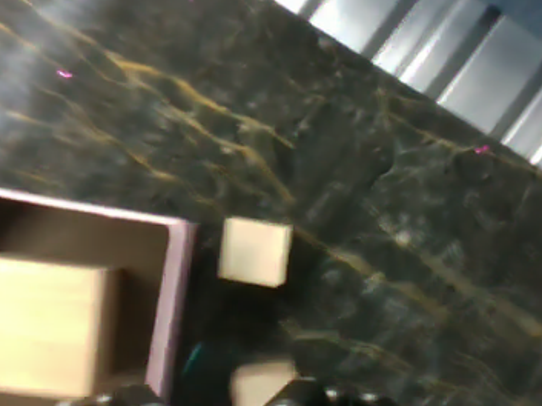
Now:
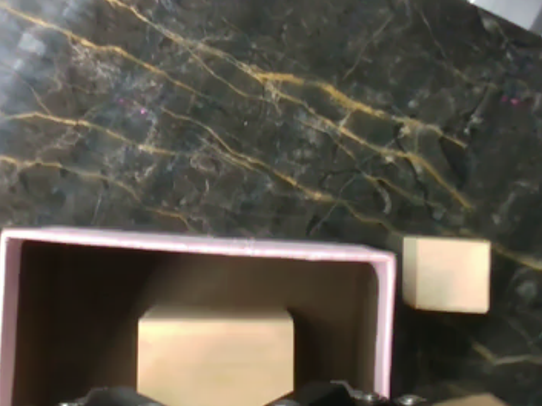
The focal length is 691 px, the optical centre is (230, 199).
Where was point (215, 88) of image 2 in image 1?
[83, 71]
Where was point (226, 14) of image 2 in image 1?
[99, 7]
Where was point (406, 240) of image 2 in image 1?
[227, 220]
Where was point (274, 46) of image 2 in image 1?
[138, 41]
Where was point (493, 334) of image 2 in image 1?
[296, 312]
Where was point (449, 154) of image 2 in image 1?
[279, 152]
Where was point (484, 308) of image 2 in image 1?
[278, 282]
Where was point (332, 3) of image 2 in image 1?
[194, 9]
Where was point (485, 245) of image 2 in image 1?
[286, 228]
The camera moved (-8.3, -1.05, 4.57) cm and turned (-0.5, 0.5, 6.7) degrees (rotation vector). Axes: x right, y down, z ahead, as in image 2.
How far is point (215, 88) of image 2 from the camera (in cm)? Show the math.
Same point in image 1: (83, 71)
Lens distortion: small
Without the rotation = (83, 71) rotated by (0.5, -0.5, -6.7) degrees = (62, 83)
Parallax in x = 62 - 215 = -153 px
Pixels from centre = 62 - 230 = -168 px
Depth = (focal length * move right - pixels from centre * move ahead) / parallax = (691 * (-8.3) - (-168) * 4.57) / (-153) = (-5735.3 - (-767.76)) / (-153) = -4967.54 / (-153) = 32.5 cm
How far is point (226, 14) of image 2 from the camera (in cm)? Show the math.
Same point in image 1: (99, 7)
Lens distortion: small
Without the rotation = (99, 7) rotated by (0.5, -0.5, -6.7) degrees = (70, 17)
Parallax in x = 70 - 226 = -156 px
Pixels from centre = 70 - 230 = -160 px
Depth = (focal length * move right - pixels from centre * move ahead) / parallax = (691 * (-8.3) - (-160) * 4.57) / (-156) = (-5735.3 - (-731.2)) / (-156) = -5004.1 / (-156) = 32.1 cm
